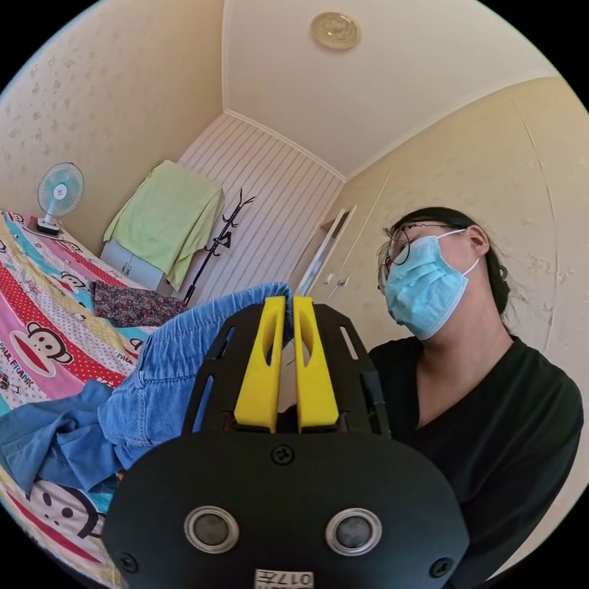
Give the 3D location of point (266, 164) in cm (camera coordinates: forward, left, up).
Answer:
(236.6, 37.4, 178.3)

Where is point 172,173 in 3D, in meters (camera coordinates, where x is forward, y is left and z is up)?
(1.756, 1.389, 1.392)

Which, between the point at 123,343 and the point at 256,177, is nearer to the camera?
the point at 123,343

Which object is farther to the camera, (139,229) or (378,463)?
(139,229)

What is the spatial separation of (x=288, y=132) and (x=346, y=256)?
83.27 inches

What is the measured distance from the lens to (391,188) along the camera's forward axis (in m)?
1.386

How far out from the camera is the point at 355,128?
1.721 metres

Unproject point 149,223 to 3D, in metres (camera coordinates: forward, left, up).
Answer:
(1.689, 1.532, 0.767)

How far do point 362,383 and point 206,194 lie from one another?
95.21 inches

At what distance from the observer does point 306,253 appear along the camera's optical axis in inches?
104.33

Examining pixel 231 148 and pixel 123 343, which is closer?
pixel 123 343

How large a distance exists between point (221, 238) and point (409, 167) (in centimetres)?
206.4

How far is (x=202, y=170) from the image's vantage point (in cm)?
214.5

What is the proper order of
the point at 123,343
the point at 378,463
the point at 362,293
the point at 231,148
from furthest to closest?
the point at 231,148, the point at 362,293, the point at 123,343, the point at 378,463

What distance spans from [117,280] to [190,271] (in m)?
1.335

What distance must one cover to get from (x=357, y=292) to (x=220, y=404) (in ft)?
3.905

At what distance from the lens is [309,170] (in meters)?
2.527

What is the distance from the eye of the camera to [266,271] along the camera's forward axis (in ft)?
8.257

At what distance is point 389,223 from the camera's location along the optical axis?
1.232 m

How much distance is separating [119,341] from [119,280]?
1.836 ft

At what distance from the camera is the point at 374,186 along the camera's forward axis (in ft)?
5.548

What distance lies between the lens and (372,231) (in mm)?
1362

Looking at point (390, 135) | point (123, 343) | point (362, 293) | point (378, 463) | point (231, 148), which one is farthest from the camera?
point (231, 148)
